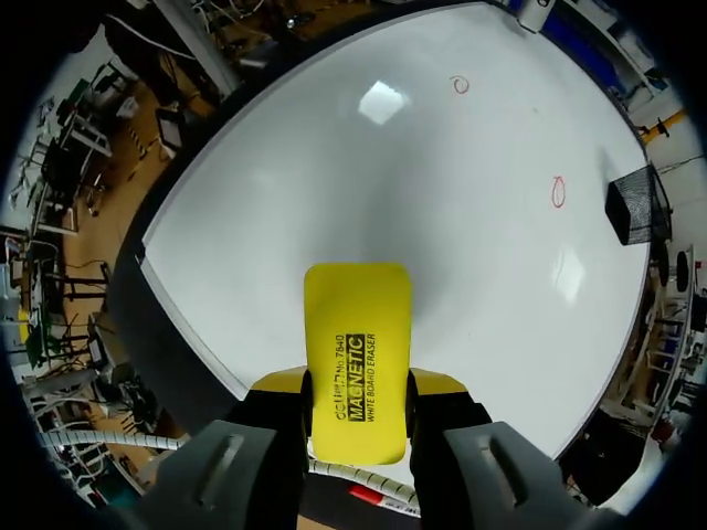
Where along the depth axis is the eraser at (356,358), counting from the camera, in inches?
Its depth is about 3.5 in.
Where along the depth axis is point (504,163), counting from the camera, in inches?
Its depth is about 6.7 in.
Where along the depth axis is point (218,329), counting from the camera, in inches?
Its depth is about 6.7 in.
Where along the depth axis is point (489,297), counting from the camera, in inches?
Its depth is about 6.5 in.
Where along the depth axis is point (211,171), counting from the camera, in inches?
Its depth is about 7.1 in.
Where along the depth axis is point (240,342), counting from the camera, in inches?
Its depth is about 6.7 in.
